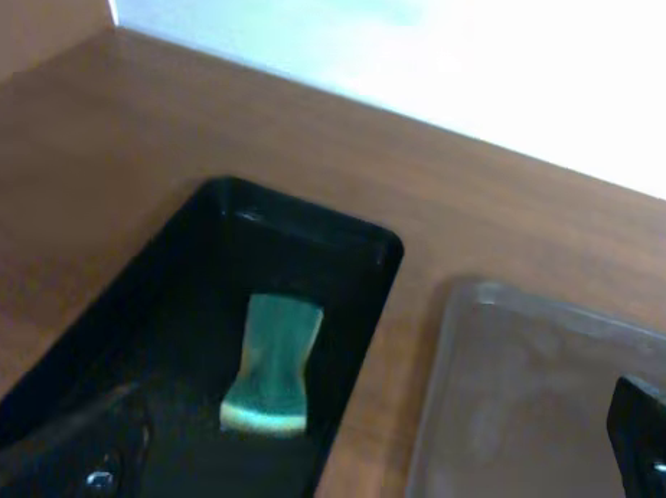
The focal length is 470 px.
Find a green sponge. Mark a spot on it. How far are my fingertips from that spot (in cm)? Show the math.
Where the fingertips would meet: at (379, 405), depth ≈ 9.5 cm
Green sponge: at (271, 367), depth ≈ 31.6 cm
Ahead = object depth − fingertip depth = 31.6 − 9.5 = 22.1 cm
Right of the fingertips ≈ -7.5 cm
Down from the fingertips ≈ 5.2 cm
Distance = √(ahead² + right² + down²) = √(22.1² + (-7.5)² + 5.2²) = 23.9 cm
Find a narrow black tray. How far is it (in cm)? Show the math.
Pixel: (152, 338)
Edges: (84, 312), (343, 409)
Apparent span = √((343 − 84)² + (409 − 312)²) = 277 px
Actual span ≈ 18.7 cm
Depth = focal length × actual span / apparent span = 470 × 18.7 / 277 = 31.7 cm
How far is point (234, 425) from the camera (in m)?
0.299
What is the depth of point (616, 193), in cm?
57.7
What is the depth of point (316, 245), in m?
0.430
